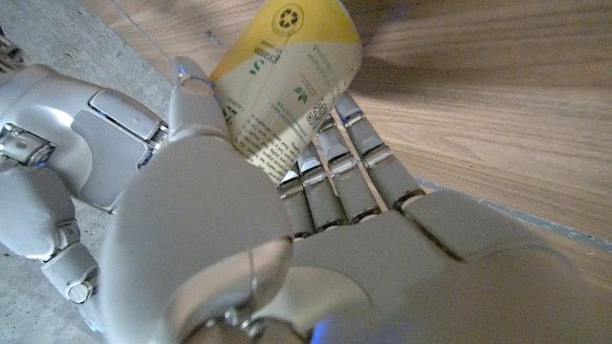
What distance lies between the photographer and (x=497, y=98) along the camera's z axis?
143 mm

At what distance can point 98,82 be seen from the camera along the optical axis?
21.60 inches

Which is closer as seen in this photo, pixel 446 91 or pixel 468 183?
pixel 446 91

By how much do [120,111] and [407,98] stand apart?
24.1cm

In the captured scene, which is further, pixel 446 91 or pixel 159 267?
pixel 446 91

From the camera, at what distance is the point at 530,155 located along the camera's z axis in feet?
0.53

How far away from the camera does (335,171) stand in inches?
4.61

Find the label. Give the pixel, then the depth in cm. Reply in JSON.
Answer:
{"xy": [288, 80], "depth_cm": 9.8}

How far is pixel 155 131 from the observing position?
0.616 feet

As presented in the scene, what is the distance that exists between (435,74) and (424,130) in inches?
2.44

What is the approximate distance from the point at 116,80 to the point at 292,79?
71.2 centimetres

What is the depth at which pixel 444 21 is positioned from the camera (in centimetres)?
12.5

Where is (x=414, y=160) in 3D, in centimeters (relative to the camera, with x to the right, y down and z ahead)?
(13.4, -1.9, 25.2)

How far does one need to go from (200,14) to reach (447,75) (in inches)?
10.97

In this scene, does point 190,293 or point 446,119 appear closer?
point 190,293

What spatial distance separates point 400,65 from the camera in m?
0.16

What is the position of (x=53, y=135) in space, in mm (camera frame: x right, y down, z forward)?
(-187, -30, 161)

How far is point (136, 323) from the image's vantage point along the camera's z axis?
3.6cm
